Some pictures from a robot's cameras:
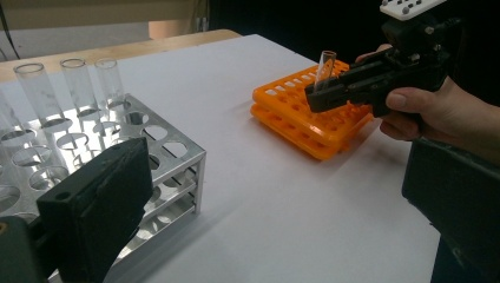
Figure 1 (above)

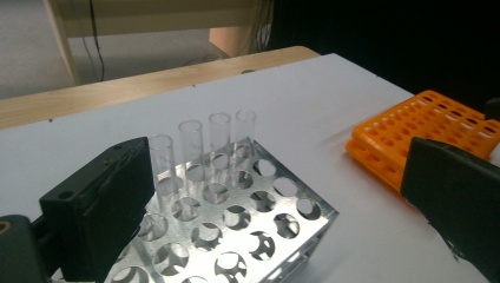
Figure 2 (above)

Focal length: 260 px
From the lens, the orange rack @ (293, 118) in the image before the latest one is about 30.2 cm away.
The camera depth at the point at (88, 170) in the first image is 6.9 cm.
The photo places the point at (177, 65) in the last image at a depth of 189.0 cm.
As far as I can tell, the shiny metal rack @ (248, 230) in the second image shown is 16.2 cm from the camera.
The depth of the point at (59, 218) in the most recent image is 5.5 cm.
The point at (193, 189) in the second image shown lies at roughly 17.9 cm from the camera.
